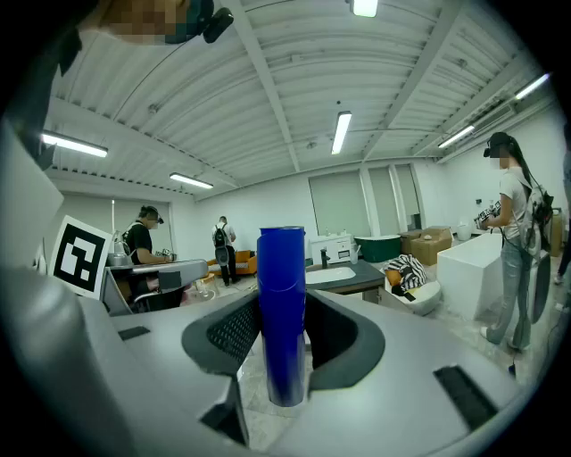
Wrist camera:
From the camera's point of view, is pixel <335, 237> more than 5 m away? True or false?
false
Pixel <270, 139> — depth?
approximately 2.23 m
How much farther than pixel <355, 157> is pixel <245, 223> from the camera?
approximately 0.89 m
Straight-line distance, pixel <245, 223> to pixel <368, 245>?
approximately 3.37 m
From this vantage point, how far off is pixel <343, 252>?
approximately 3.01 m
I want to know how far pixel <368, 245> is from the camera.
approximately 2.77 m
